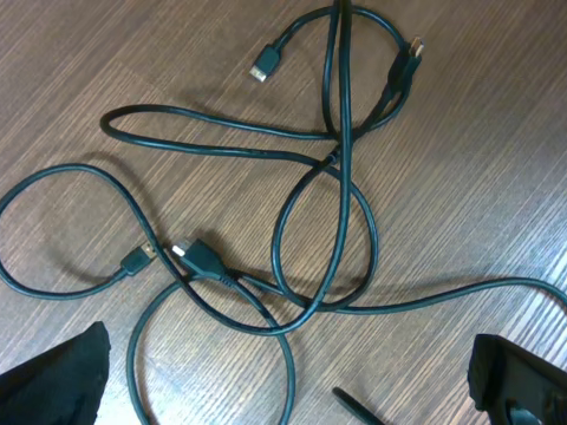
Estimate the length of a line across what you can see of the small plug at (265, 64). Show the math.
True size ≈ 2.7 cm
Edge pixels: (256, 78), (275, 49)
Apparent size = √((275 − 256)² + (78 − 49)²) = 35 px
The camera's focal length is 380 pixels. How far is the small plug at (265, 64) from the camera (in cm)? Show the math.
Depth = focal length × true size ÷ apparent size = 380 × 2.7 ÷ 35 = 29.3 cm
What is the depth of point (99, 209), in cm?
30.4
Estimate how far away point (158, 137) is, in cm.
30.9
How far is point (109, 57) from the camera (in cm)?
32.2
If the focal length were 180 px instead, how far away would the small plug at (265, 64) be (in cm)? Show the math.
Depth = focal length × true size ÷ apparent size = 180 × 2.7 ÷ 35 = 13.9 cm
